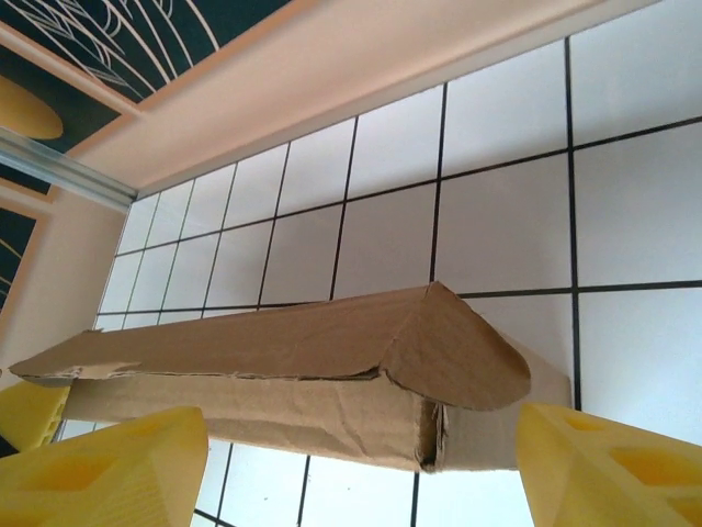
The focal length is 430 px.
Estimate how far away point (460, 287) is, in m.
0.31
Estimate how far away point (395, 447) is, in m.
0.13
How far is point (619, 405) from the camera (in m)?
0.23
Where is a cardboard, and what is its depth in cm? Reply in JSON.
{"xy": [398, 379], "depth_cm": 10.9}
